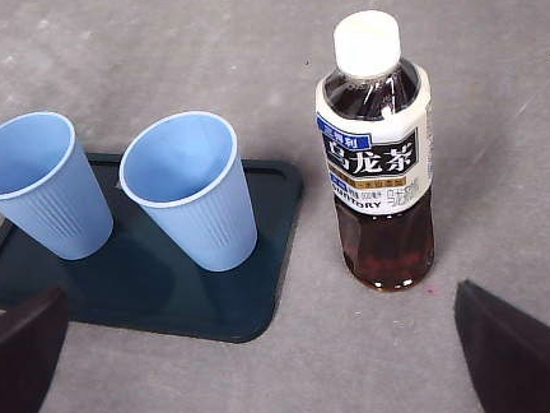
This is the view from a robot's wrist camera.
(1) Which is more near to the fingers, the tray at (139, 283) or the bottle at (373, 101)?
Solution: The bottle.
